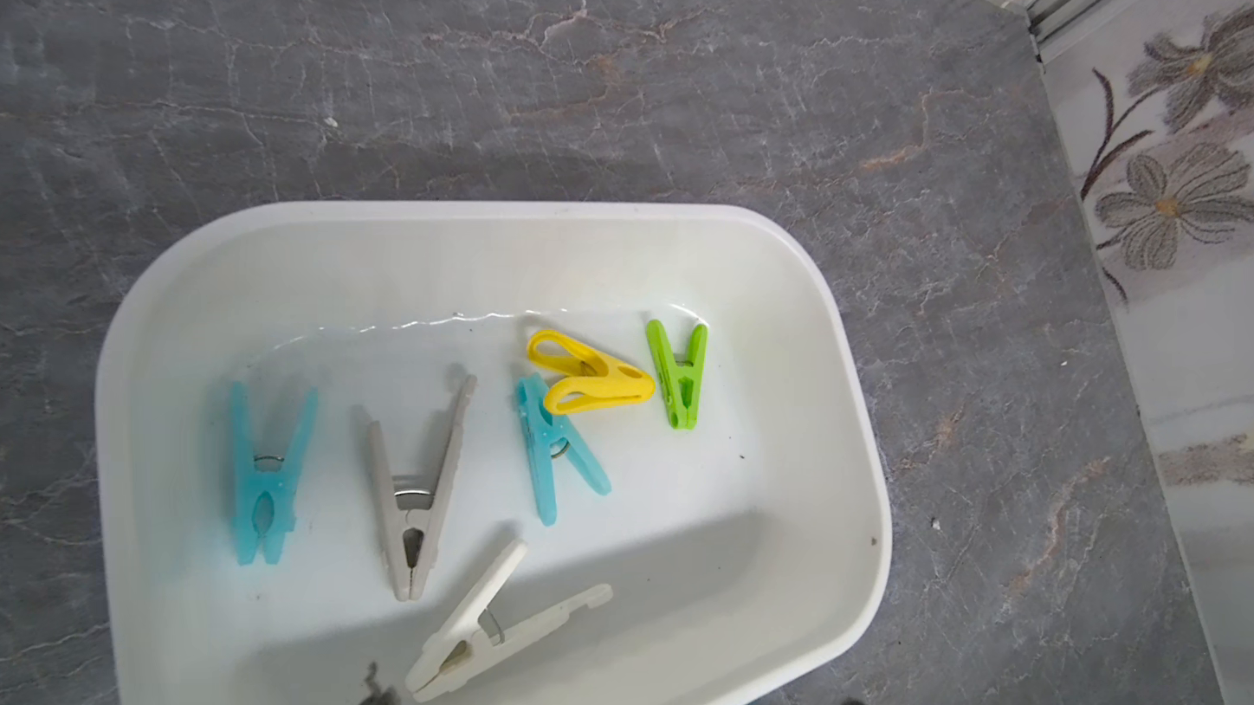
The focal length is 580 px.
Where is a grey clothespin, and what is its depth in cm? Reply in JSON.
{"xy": [413, 505], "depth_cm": 20.6}
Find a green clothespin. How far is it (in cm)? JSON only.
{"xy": [678, 375], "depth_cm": 26.6}
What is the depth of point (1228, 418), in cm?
49.1
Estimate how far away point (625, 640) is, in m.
0.235
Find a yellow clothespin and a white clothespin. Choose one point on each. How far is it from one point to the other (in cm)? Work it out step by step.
Yellow clothespin: pixel (604, 383), depth: about 23.5 cm
White clothespin: pixel (459, 653), depth: about 20.7 cm
Difference in the image plane: about 10.4 cm
Depth difference = 23.5 - 20.7 = 2.8 cm
Total distance = sqrt(difference in the image plane^2 + depth difference^2) = sqrt(10.4^2 + 2.8^2) = 10.8 cm
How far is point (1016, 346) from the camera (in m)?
0.412
